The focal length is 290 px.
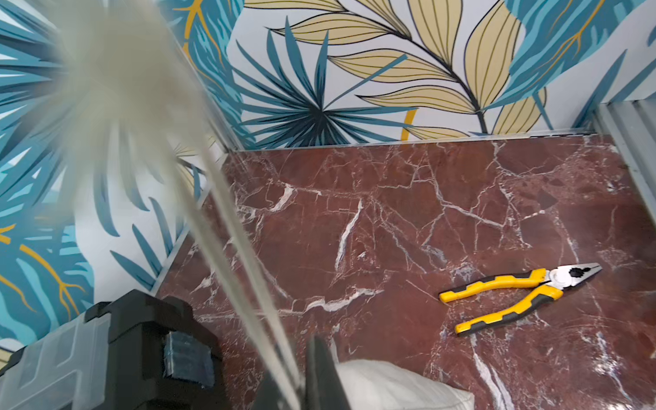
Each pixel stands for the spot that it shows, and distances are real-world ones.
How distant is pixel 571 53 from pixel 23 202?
31.59 inches

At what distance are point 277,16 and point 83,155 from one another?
382mm

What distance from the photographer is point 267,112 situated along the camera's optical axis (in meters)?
0.652

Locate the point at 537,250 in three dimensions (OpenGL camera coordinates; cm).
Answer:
(26.9, -5.4, -41.6)

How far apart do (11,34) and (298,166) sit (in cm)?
47.0

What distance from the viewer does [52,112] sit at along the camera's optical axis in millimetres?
379

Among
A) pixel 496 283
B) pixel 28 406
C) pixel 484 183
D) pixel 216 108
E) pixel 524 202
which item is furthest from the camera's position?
pixel 216 108

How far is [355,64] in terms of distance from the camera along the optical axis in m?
0.522

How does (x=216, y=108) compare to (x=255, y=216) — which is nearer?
(x=255, y=216)

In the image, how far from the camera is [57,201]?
1.288 ft

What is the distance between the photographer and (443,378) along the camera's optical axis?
0.362m

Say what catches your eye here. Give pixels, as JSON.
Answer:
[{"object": "white cord", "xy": [239, 268]}]

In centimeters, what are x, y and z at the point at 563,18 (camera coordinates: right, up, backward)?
(32.2, 24.1, -42.1)

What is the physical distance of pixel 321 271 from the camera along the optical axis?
467mm

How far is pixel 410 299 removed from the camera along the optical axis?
416 millimetres

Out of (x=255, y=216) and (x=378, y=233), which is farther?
(x=255, y=216)

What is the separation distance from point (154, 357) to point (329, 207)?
333 mm

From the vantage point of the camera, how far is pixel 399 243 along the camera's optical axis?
46.4cm
